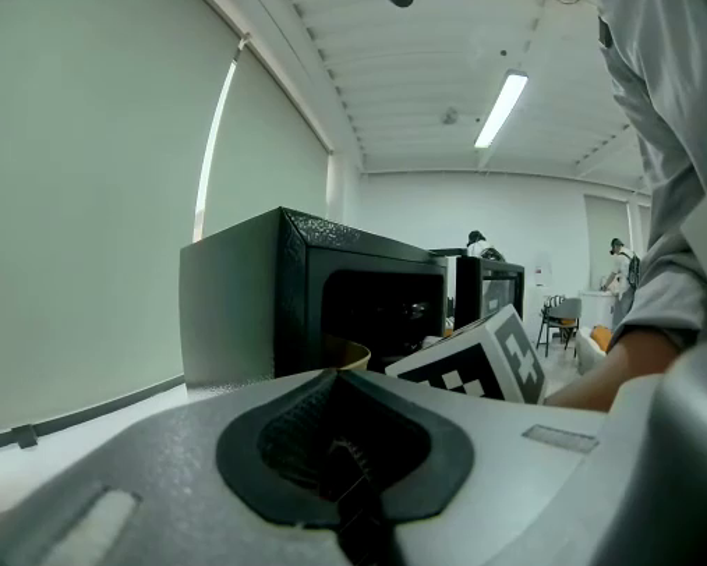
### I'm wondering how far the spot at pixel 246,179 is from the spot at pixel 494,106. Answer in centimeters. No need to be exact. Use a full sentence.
The distance from the spot at pixel 494,106 to the spot at pixel 246,179 is 217 centimetres.

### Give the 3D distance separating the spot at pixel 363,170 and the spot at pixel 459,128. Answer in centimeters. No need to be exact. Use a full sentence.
The Euclidean distance from the spot at pixel 363,170 to the spot at pixel 459,128 measures 157 centimetres.

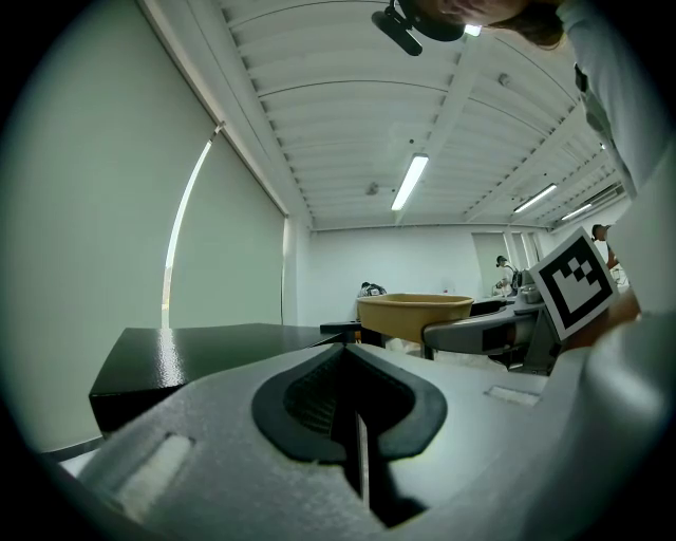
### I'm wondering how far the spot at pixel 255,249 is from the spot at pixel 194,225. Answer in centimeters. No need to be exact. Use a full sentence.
The distance from the spot at pixel 194,225 to the spot at pixel 255,249 is 81 centimetres.

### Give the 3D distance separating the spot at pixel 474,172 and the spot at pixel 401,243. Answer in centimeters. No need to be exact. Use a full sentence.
The Euclidean distance from the spot at pixel 474,172 to the spot at pixel 401,243 measures 196 centimetres.

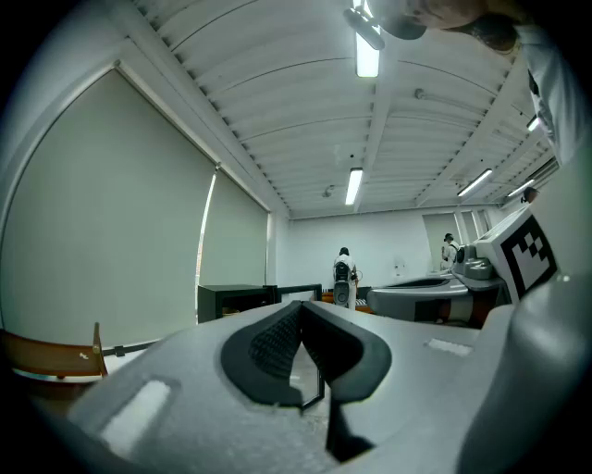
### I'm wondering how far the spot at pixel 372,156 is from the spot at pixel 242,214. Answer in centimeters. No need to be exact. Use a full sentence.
The distance from the spot at pixel 242,214 to the spot at pixel 372,156 is 226 centimetres.

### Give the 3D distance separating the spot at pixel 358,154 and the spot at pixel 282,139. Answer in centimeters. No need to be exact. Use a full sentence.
The Euclidean distance from the spot at pixel 358,154 to the spot at pixel 282,139 measures 121 centimetres.

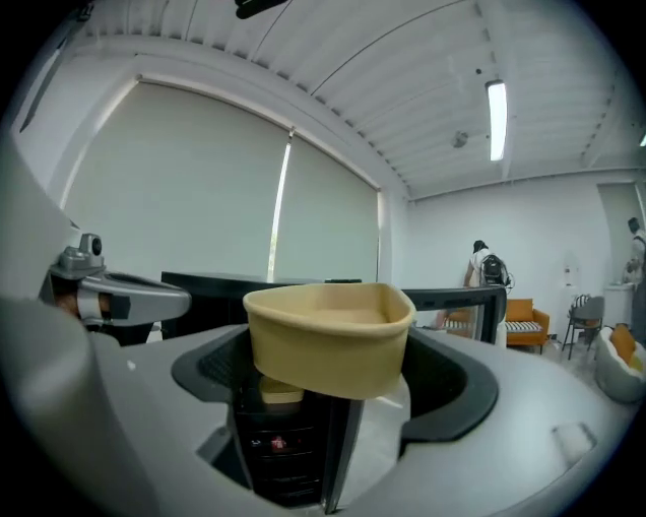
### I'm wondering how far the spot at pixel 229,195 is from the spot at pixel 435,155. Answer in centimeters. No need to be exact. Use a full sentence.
The distance from the spot at pixel 435,155 to the spot at pixel 229,195 is 276 centimetres.

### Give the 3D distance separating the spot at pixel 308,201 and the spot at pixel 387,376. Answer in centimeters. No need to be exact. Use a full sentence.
The Euclidean distance from the spot at pixel 308,201 to the spot at pixel 387,376 measures 159 centimetres.

